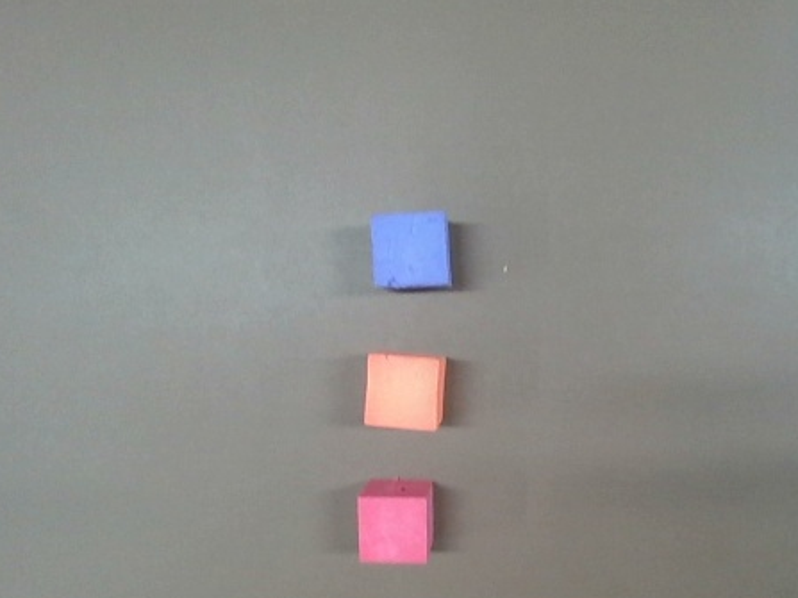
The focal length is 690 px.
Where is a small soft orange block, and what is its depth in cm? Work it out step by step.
Pixel: (404, 382)
Opposite edges: (366, 389), (443, 394)
Size in the image = √((443 − 366)² + (394 − 389)²) = 77 px
Real size ≈ 6.5 cm
Distance from the camera = focal length × real size ÷ size in the image = 690 × 6.5 ÷ 77 = 58.2 cm
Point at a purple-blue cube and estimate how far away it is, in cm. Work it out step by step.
Pixel: (411, 240)
Opposite edges: (409, 212), (413, 287)
Size in the image = √((413 − 409)² + (287 − 212)²) = 75 px
Real size ≈ 6.0 cm
Distance from the camera = focal length × real size ÷ size in the image = 690 × 6.0 ÷ 75 = 55.2 cm
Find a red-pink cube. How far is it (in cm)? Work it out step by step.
Pixel: (395, 507)
Opposite edges: (395, 479), (395, 563)
Size in the image = 563 − 479 = 84 px
Real size ≈ 7.6 cm
Distance from the camera = focal length × real size ÷ size in the image = 690 × 7.6 ÷ 84 = 62.4 cm
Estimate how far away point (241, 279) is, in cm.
62.9
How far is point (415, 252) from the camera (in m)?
0.567
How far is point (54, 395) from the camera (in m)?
0.646
